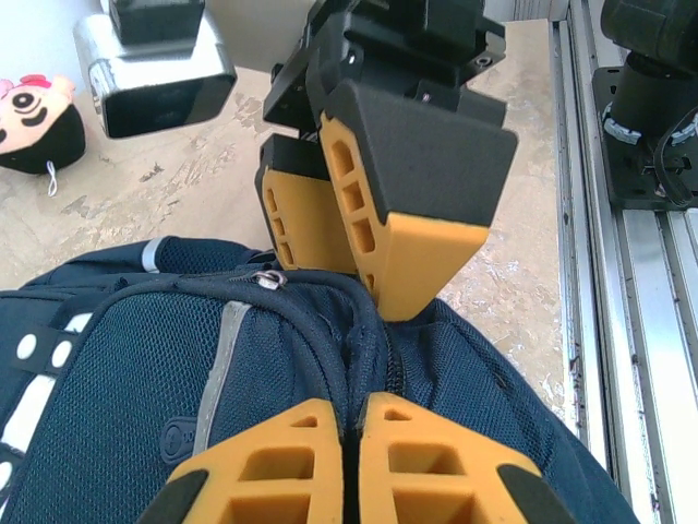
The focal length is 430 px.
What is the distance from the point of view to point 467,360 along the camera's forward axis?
126mm

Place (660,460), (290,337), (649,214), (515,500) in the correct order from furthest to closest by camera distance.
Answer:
(649,214), (660,460), (290,337), (515,500)

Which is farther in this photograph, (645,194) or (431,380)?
(645,194)

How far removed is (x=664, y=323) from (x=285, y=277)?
0.882 feet

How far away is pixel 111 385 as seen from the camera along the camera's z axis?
5.01 inches

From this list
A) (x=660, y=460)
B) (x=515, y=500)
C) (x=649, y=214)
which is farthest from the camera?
(x=649, y=214)

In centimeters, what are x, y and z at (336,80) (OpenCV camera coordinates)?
(-0.2, -4.9, 11.6)

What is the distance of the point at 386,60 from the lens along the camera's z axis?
122 mm

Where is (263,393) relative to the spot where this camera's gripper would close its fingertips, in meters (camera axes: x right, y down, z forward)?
(-0.023, -0.001, 0.015)

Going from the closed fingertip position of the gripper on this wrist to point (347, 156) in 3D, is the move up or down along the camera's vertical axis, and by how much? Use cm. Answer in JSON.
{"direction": "up", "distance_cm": 6.4}

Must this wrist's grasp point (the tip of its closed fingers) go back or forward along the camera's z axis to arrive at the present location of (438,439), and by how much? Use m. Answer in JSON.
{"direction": "back", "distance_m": 0.023}

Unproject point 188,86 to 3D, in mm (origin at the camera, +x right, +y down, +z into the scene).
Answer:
(-46, -51, 125)

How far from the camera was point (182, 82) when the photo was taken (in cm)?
12.2

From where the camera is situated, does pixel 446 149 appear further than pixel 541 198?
No

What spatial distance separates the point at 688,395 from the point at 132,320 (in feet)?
0.960

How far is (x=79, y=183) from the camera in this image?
517 mm

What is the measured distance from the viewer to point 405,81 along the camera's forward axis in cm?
12.5

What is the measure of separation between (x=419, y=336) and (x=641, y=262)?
254mm

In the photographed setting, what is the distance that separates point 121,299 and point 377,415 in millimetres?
101

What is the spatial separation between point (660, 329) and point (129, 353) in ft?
0.993

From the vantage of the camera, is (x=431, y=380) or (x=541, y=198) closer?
(x=431, y=380)

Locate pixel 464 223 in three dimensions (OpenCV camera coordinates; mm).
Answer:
(33, -11, 118)

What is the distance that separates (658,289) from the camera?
28.7 cm

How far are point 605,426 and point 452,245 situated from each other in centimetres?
20.3

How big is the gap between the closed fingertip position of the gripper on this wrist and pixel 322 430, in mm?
20

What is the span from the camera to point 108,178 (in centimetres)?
51.3

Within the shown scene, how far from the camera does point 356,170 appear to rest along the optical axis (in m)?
0.113
